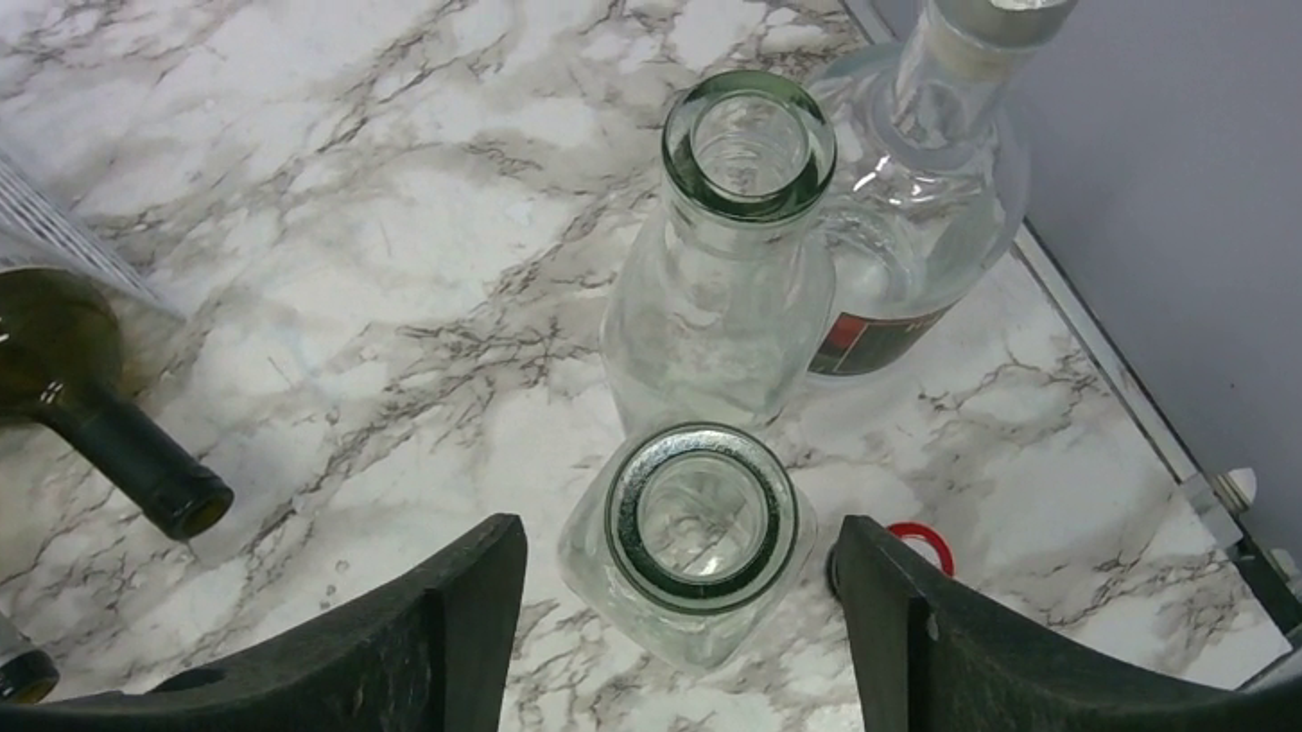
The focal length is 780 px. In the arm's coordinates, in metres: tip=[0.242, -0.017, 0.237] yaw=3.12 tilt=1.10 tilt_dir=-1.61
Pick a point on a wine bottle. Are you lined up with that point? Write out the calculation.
Wine bottle: at (34, 339)
Where the gripper would land if lowered straight down: (689, 581)
Offset right in the image ≈ -0.264 m
Offset up in the image ≈ 0.091 m
Image right, in the arm's axes = (cos(yaw), sin(yaw)) = (cos(3.12), sin(3.12)) = (-1.000, 0.022)
Image up, in the arm's axes = (-sin(yaw), cos(yaw)) = (-0.022, -1.000)
Move = offset right × image right + offset up × image up = -0.264 × (-1.000, 0.022) + 0.091 × (-0.022, -1.000) = (0.262, -0.097) m
Target = tip + move = (0.242, -0.017) + (0.262, -0.097) = (0.504, -0.114) m
Length of the move = √(0.262² + (-0.097)²) = 0.279 m
Lined up (within 0.02 m)? 0.279 ≥ 0.02, so no
